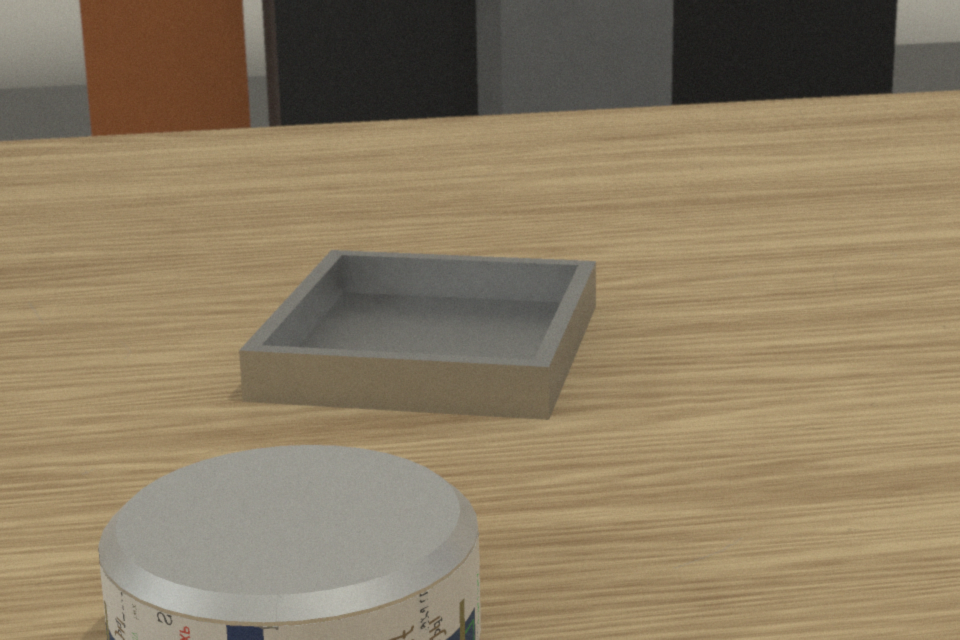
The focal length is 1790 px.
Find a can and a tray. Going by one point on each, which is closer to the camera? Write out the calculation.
Can: pixel (294, 551), depth ≈ 38.5 cm
Tray: pixel (424, 322), depth ≈ 61.7 cm
Comparison: 38.5 < 61.7
Closer: can
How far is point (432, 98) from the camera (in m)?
2.446
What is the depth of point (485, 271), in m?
0.637
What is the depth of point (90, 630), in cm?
42.5
